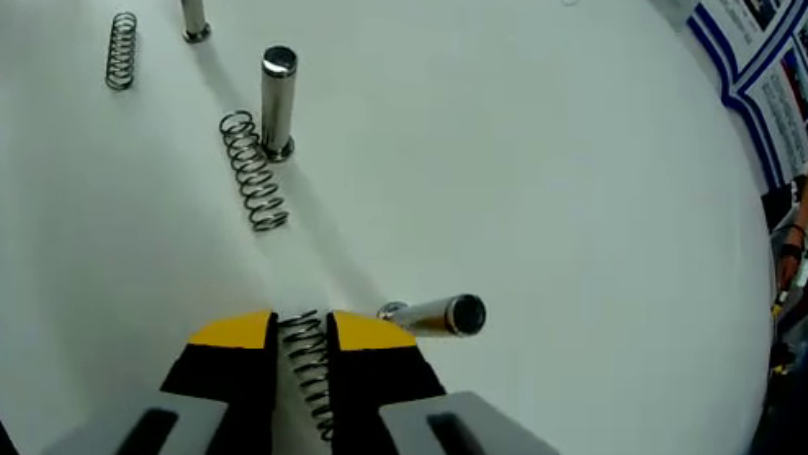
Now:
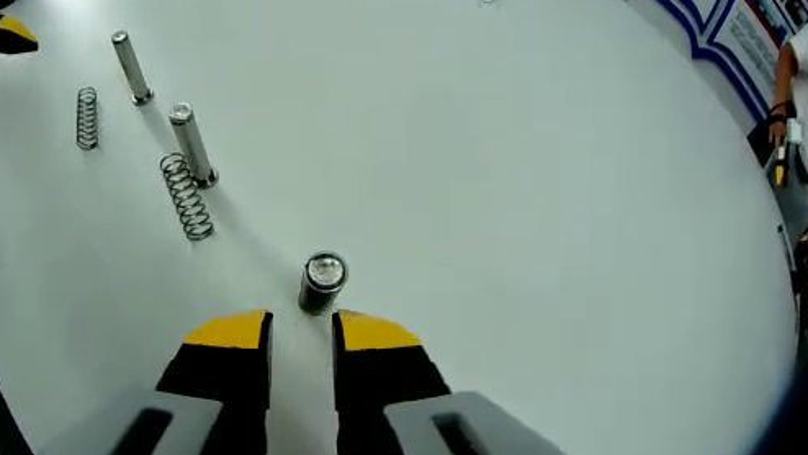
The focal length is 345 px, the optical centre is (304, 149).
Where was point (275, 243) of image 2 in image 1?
[358, 242]
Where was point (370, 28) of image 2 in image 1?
[459, 4]
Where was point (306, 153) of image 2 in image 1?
[398, 134]
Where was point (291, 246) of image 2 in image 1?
[377, 248]
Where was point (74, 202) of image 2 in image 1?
[96, 156]
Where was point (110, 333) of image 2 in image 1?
[133, 335]
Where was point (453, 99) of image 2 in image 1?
[542, 100]
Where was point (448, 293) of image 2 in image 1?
[527, 317]
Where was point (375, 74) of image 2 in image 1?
[468, 56]
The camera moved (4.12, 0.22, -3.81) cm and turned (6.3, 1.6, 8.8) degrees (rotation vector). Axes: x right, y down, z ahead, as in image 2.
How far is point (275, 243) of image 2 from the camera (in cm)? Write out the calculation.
In image 1: (358, 242)
Lens distortion: small
Without the rotation = (358, 242) rotated by (-6.3, -1.6, -8.8) degrees = (367, 274)
Disparity in x = 367 − 275 = 92 px
Pixels from centre = 367 − 304 = 63 px
Depth = (focal length × move right − pixels from centre × move ahead) / disparity = (345 × 4.12 − 63 × (-3.81)) / 92 = (1421.4 − (-240.03)) / 92 = 1661.43 / 92 = 18.1 cm
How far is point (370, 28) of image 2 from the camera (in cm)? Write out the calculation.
In image 1: (459, 4)
Lens distortion: too large to triangulate
Depth ≈ 29.4 cm
